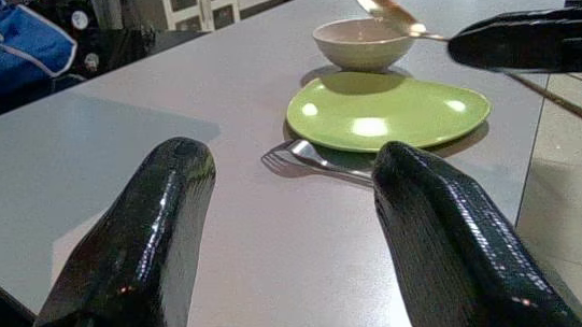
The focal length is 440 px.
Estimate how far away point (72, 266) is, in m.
0.07
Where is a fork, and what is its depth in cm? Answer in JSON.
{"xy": [298, 152], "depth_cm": 43.1}
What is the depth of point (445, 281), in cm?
6.7
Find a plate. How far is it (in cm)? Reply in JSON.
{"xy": [345, 111], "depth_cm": 51.6}
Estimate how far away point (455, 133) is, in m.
0.43
